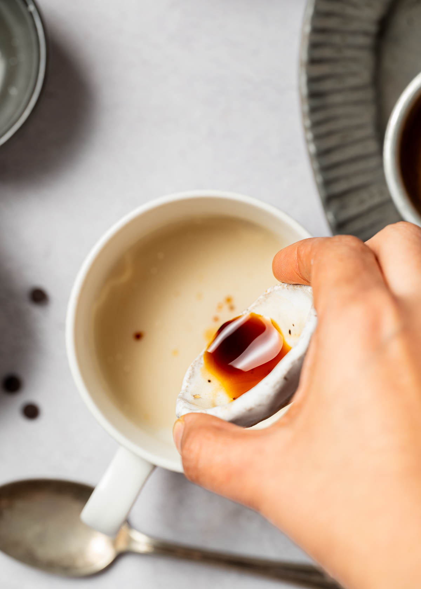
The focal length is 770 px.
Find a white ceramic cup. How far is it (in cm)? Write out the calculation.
Position in the image: (87, 362)
Edge pixels: (85, 522), (186, 193)
Apparent size = sqrt((186 - 85)^2 + (522 - 193)^2) = 344 px
Actual size ≈ 11.8 cm
Distance = focal length * actual size / apparent size = 770 * 11.8 / 344 = 26.4 cm
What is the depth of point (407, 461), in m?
0.17
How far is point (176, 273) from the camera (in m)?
0.29
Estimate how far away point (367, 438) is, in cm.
17.2
